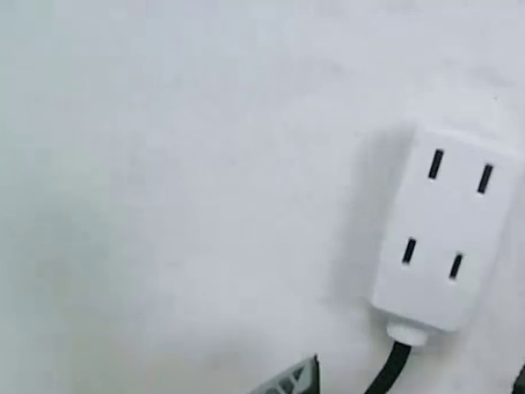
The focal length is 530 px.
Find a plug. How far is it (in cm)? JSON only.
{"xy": [459, 182], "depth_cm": 12.8}
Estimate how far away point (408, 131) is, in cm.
13.3
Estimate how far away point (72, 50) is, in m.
0.135
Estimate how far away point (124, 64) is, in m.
0.135
